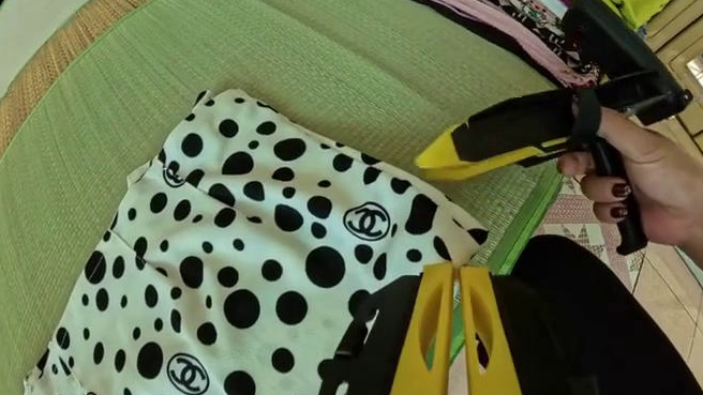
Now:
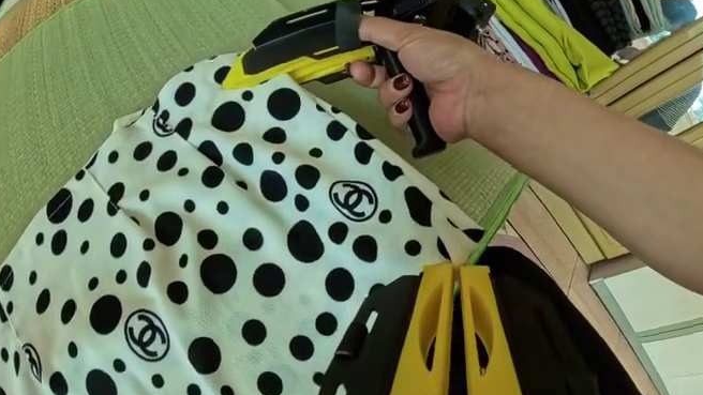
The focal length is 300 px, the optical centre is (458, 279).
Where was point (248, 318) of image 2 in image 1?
[275, 347]
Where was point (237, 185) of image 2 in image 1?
[250, 221]
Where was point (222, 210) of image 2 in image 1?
[238, 246]
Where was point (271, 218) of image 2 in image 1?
[288, 248]
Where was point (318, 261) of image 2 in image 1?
[338, 285]
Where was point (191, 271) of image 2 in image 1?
[216, 311]
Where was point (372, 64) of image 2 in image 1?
moved
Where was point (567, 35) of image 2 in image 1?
out of view
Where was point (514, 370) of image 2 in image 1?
on the gripper
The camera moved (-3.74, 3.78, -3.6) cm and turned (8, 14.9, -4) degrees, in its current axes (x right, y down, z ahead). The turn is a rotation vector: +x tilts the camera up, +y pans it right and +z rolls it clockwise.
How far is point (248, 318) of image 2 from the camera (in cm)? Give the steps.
In image 1: (275, 347)
Lens distortion: too large to triangulate
Estimated depth ≈ 18.7 cm
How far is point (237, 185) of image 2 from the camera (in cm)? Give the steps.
In image 1: (250, 221)
Lens distortion: too large to triangulate
Estimated depth ≈ 20.1 cm
